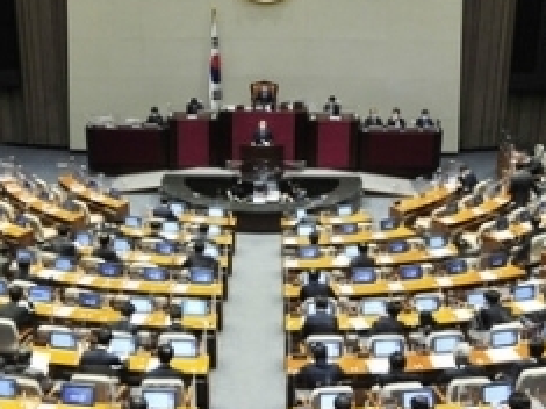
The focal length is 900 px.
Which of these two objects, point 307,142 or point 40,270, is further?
point 307,142

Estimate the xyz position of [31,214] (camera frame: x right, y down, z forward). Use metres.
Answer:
(-4.97, 0.21, 18.33)

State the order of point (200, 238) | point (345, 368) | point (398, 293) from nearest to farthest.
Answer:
point (345, 368) → point (398, 293) → point (200, 238)

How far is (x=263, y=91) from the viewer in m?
24.9

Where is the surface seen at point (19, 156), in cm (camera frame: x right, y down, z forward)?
(-735, -139, 2578)

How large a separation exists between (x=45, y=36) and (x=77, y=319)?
49.9ft

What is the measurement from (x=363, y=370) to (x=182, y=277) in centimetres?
444

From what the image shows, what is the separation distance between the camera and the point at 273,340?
524 inches

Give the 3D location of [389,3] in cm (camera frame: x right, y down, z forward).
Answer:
(319, -556, 2468)

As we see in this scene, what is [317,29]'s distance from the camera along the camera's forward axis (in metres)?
25.0

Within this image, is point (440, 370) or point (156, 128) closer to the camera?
point (440, 370)

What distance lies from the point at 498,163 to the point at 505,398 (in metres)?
15.0

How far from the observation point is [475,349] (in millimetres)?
11209

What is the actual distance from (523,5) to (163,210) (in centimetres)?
1235

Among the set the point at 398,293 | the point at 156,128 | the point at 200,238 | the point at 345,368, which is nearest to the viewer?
the point at 345,368

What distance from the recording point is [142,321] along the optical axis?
12180mm

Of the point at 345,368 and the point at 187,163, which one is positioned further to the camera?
the point at 187,163

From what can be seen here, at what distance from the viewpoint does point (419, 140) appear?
23.5 meters

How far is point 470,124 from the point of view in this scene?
26166mm

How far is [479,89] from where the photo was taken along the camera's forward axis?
84.6 ft

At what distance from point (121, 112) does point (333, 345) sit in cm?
1606

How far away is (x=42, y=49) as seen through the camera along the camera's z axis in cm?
2558

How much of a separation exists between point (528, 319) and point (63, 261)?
23.6 feet
